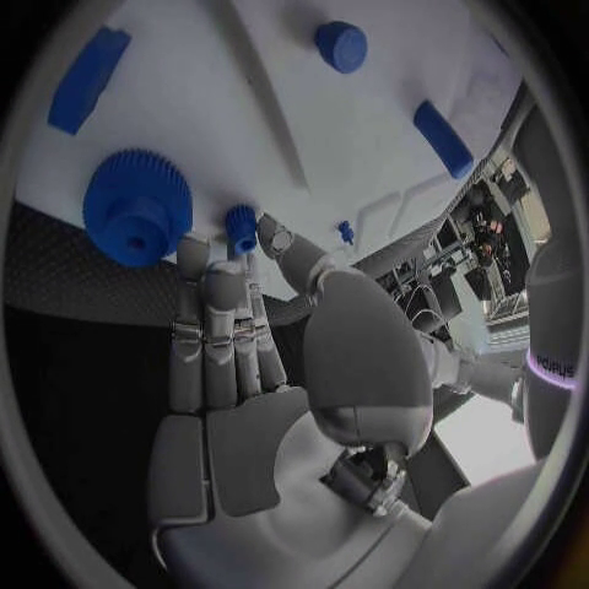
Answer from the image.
Comparing how far the point at [236, 212] and the point at [414, 176] are from the camera, the nearer is the point at [236, 212].
The depth of the point at [210, 156] is 65 millimeters.
Measured point to point, the point at [176, 225] and the point at [345, 209] are 139 millimeters apart.
From the lens, the point at [345, 209] is about 145 millimeters away.
A string stretched from the point at [415, 147] to the point at [210, 156] would measure 147 millimeters.
